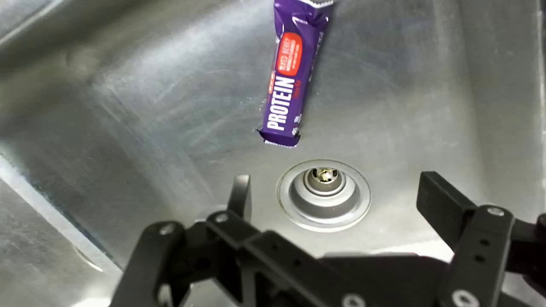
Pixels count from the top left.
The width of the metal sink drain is 11.6 centimeters.
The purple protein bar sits 26.6 centimeters from the camera.
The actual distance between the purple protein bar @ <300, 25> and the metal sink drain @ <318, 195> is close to 23.0 centimeters.
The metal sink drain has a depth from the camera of 42.0 centimeters.
